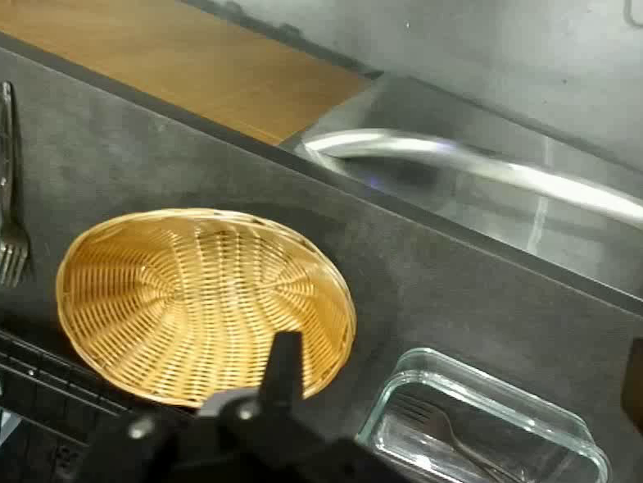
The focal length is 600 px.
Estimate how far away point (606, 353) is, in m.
0.449
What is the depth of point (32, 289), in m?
0.518
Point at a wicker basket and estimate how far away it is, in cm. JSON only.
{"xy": [184, 281], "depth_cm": 48.7}
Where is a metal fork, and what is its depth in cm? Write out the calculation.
Position in the image: (14, 243)
Edges: (10, 287), (15, 120)
Size in the image = sqrt((15 - 10)^2 + (287 - 120)^2) = 167 px
Physical size ≈ 14.4 cm
Distance from the camera = focal length * physical size / size in the image = 600 * 14.4 / 167 = 51.7 cm
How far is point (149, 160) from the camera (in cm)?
45.3
